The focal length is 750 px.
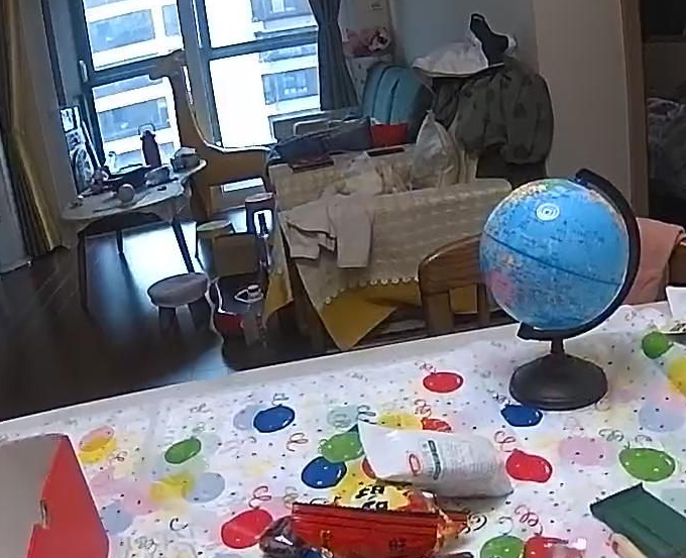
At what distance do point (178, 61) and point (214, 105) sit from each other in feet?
1.39

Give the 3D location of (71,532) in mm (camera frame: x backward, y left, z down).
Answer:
(-500, 201, 176)

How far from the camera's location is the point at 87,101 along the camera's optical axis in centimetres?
503.6

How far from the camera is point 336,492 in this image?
0.61 m

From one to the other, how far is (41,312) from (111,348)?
35.80 inches

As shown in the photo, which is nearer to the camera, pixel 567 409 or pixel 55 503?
pixel 55 503

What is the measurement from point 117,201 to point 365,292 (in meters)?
1.96

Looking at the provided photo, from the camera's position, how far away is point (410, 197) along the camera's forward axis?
7.456 feet

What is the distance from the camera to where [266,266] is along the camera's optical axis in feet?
10.84

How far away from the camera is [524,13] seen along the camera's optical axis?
229.8 cm

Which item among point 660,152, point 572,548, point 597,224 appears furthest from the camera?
point 660,152

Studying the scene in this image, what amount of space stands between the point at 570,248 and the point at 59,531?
461mm

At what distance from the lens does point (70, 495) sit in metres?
0.52

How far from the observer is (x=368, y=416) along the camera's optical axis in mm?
726

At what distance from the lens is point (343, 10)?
490.0 cm

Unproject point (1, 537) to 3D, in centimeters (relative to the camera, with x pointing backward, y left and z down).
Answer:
(-56.9, 29.7, 20.8)

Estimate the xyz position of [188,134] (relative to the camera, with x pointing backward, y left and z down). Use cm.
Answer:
(-486.9, 102.4, -96.8)

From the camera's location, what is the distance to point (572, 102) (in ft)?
7.51

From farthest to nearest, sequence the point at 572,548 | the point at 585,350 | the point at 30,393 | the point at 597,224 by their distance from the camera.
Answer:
1. the point at 30,393
2. the point at 585,350
3. the point at 597,224
4. the point at 572,548

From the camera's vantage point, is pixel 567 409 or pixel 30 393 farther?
pixel 30 393

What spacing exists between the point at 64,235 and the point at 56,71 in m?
1.16

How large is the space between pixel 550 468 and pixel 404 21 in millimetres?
4070
